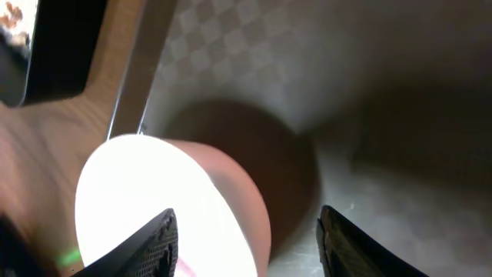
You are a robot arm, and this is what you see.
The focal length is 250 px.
How far is it, along the gripper's heading, from the fingertips to the black tray near (x=47, y=78)? Round it. Don't use digits.
Answer:
Four inches.
Is the black tray near (x=47, y=78) sitting left or right of the fingertips?
Answer:
Left.
